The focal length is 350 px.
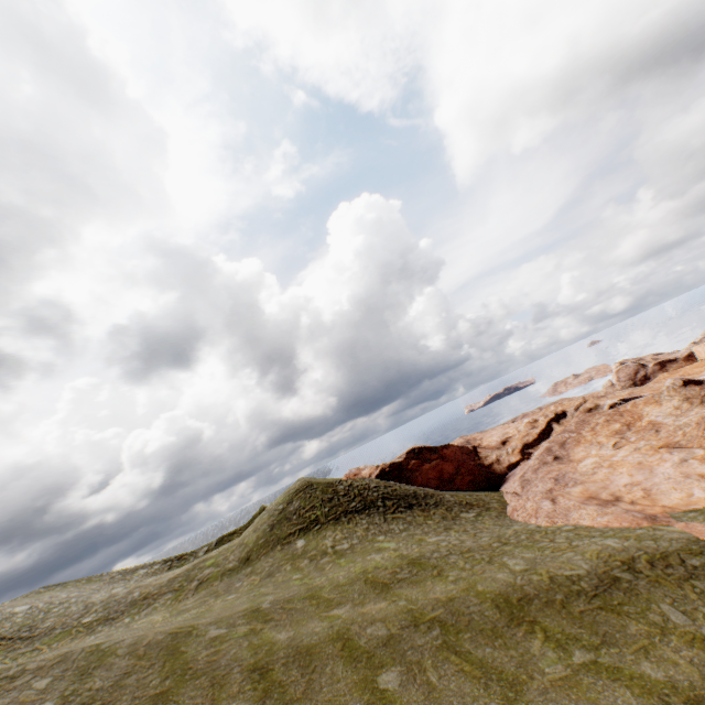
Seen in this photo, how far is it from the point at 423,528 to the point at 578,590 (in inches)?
652

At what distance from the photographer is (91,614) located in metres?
29.3

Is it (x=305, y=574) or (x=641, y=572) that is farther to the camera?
(x=305, y=574)

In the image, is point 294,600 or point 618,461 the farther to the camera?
point 618,461

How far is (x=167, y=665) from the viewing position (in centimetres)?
1369

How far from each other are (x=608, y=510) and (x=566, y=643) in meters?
14.9

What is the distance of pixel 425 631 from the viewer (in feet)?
44.3

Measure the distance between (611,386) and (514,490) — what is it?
201ft

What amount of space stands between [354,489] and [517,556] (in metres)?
20.8

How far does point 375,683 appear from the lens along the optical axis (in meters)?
11.3

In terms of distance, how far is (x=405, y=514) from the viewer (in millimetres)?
32625

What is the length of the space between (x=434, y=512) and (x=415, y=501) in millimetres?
2498

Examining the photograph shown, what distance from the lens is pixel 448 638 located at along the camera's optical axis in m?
12.9

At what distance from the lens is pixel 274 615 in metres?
17.1

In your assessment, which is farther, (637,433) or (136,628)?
(637,433)

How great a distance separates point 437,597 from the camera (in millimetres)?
15852

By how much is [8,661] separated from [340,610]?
89.2ft

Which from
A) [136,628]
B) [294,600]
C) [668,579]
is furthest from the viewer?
[136,628]

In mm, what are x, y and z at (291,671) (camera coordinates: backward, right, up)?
(-12539, -2175, -11344)

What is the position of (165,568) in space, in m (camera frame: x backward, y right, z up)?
(-50.44, -26.72, -30.97)

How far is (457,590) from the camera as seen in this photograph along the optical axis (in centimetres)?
1617

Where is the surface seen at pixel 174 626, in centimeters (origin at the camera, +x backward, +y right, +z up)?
(-1720, -868, -1336)

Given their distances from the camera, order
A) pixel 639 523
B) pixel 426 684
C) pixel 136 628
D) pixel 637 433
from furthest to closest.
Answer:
1. pixel 637 433
2. pixel 136 628
3. pixel 639 523
4. pixel 426 684
